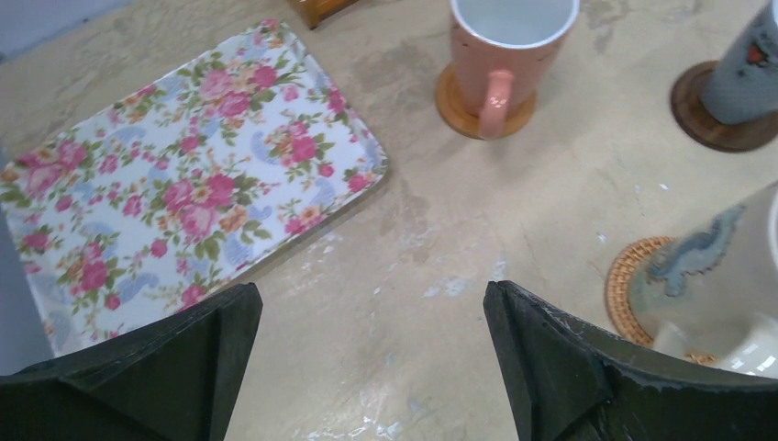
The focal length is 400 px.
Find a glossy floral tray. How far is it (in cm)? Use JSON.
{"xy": [171, 190], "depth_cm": 34.4}
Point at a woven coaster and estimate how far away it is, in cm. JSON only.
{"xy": [639, 250], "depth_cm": 30.2}
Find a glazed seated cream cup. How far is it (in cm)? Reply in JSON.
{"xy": [704, 285], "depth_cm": 20.3}
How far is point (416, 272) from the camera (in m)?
0.313
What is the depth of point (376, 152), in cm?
33.4
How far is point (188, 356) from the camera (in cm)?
9.8
